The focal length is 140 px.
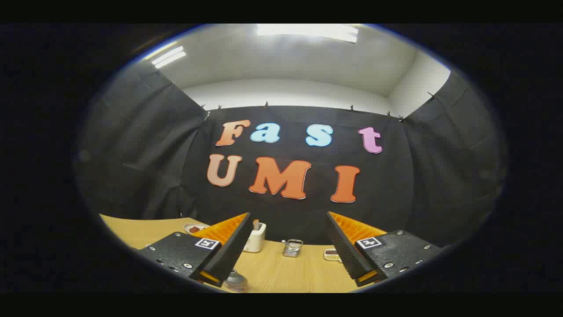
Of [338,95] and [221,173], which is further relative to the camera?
[338,95]

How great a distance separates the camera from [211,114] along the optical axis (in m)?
1.23

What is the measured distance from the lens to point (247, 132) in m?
1.09

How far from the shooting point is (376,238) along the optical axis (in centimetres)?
7.1

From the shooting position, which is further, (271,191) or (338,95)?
(338,95)

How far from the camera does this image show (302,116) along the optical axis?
1063mm

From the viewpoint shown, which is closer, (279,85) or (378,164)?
(378,164)

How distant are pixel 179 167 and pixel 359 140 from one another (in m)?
1.43

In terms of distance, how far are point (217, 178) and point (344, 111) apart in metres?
1.18

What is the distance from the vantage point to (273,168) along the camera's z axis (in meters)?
0.97

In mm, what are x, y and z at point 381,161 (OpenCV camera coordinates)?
(694, -21, 884)

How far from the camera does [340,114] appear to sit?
3.376ft

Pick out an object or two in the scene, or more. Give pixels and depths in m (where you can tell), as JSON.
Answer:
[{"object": "round grey cap", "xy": [235, 280]}, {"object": "small dish", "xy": [194, 229], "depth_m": 0.711}, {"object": "wooden worktop", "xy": [281, 273]}, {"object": "small glass cup", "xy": [292, 247]}, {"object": "flat coaster", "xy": [330, 254]}, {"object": "white box", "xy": [256, 238], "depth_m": 0.587}]

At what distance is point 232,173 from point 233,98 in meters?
1.21

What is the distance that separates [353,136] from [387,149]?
30.5cm

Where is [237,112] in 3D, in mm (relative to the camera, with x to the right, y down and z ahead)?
(-438, -538, 1178)

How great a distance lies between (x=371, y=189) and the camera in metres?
0.85

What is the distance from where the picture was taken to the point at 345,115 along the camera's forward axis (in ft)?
3.35
